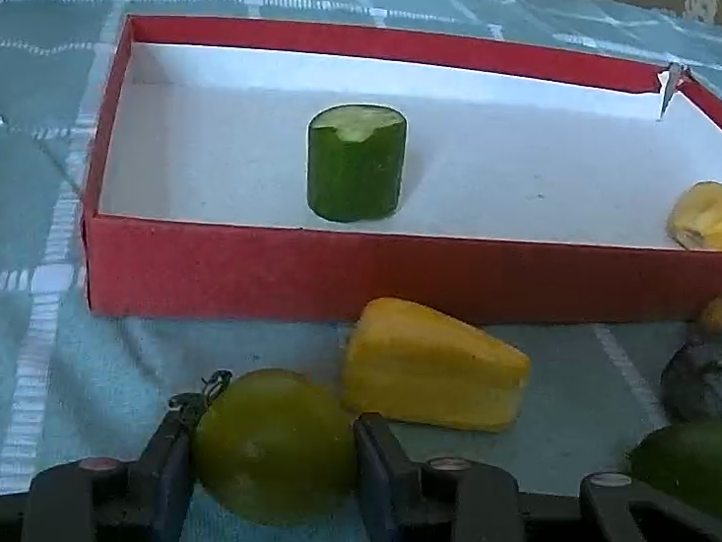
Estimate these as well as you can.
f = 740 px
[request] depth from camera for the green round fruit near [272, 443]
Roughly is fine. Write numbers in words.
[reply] thirteen centimetres
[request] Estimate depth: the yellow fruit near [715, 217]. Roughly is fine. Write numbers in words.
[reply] twenty-seven centimetres
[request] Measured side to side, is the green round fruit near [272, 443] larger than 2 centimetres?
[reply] yes
